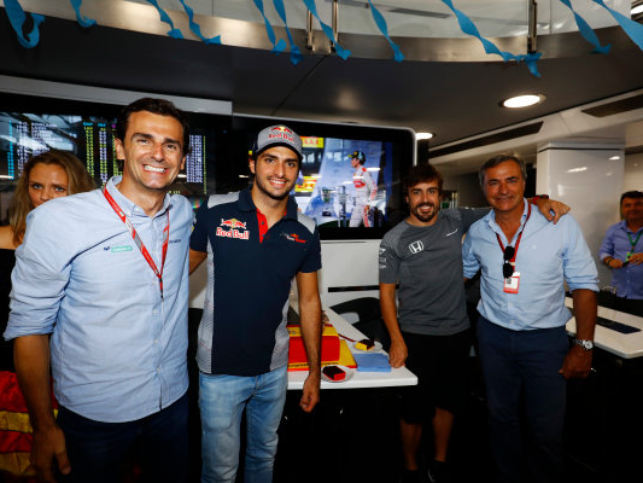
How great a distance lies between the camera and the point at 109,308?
3.86 feet

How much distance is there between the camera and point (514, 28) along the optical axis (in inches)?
101

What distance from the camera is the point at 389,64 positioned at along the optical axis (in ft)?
8.46

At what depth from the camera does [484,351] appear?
2082 mm

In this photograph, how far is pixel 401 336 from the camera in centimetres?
200

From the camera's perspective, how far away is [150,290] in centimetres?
124

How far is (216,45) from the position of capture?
2.19m

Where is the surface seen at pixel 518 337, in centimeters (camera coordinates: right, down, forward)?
(111, 54, 192)

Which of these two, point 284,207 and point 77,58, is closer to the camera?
point 284,207

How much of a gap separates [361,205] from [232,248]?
1899 millimetres

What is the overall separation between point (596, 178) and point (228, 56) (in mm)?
5237

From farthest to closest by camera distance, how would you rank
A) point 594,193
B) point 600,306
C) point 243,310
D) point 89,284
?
point 594,193 → point 600,306 → point 243,310 → point 89,284

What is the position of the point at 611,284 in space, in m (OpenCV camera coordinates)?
(3.81, 0.57, 4.50)

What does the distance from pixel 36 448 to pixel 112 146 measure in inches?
86.0

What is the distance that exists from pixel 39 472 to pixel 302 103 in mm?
3341

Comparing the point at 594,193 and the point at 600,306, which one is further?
the point at 594,193

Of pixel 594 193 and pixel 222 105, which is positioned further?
pixel 594 193

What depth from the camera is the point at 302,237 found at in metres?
1.63

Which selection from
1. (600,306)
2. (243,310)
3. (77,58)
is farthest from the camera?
(600,306)

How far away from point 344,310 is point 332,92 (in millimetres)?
2047

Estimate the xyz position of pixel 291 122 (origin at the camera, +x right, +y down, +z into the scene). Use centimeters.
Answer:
(-27, -104, 300)

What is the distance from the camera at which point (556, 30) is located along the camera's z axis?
8.38 ft

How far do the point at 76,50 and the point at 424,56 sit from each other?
2.36 m
